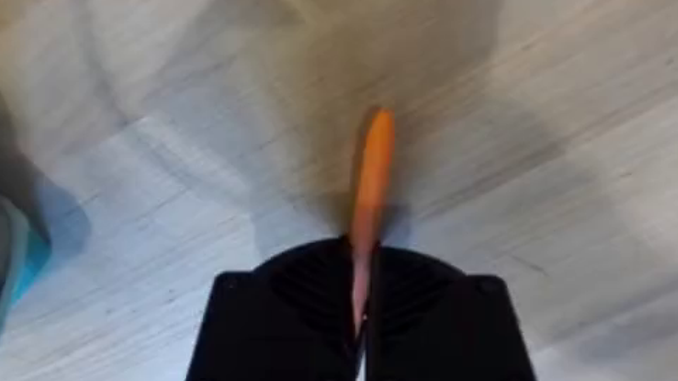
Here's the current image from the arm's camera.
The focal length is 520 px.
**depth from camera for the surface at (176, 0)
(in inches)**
approximately 6.7 inches

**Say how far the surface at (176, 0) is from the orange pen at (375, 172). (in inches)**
approximately 3.5 inches

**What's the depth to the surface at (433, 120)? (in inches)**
approximately 7.4 inches

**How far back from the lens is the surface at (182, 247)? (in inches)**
approximately 8.3 inches

